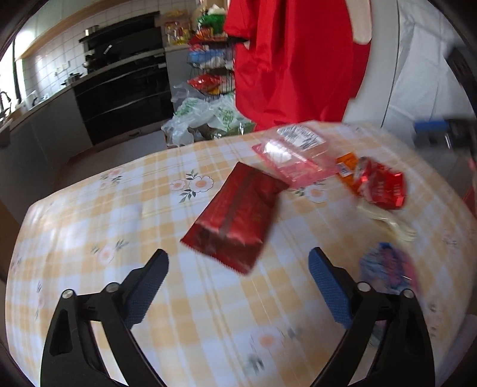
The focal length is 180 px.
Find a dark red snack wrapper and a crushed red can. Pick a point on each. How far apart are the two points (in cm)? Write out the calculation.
Dark red snack wrapper: at (231, 230), depth ≈ 20.6 cm
Crushed red can: at (381, 184), depth ≈ 22.8 cm
Gap in the image plane ≈ 24.7 cm
Depth gap = 22.8 - 20.6 = 2.2 cm
Straight-line distance = √(gap in the image plane² + depth gap²) = √(24.7² + 2.2²) = 24.8 cm
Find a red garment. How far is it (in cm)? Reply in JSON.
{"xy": [295, 73], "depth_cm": 31.4}
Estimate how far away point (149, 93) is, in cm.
132.0
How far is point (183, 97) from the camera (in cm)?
106.1
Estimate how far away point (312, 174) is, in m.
0.29
